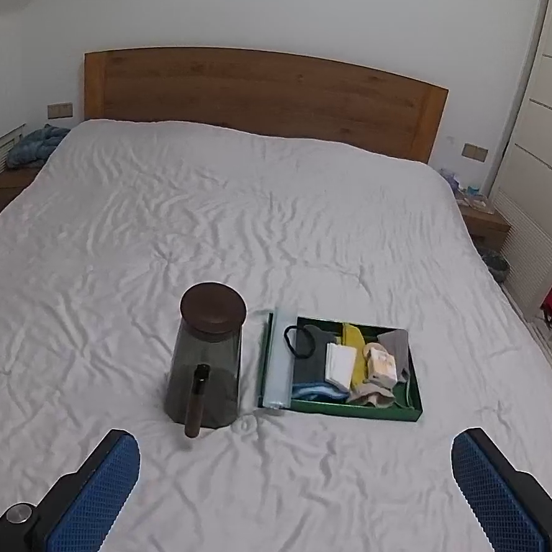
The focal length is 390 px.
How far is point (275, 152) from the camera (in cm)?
123.7
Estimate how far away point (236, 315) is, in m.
0.484
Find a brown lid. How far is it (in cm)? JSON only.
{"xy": [213, 308], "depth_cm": 46.9}
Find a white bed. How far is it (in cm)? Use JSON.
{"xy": [226, 244], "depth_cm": 87.3}
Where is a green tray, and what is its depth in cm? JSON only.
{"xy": [405, 413], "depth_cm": 58.3}
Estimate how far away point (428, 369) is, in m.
0.669
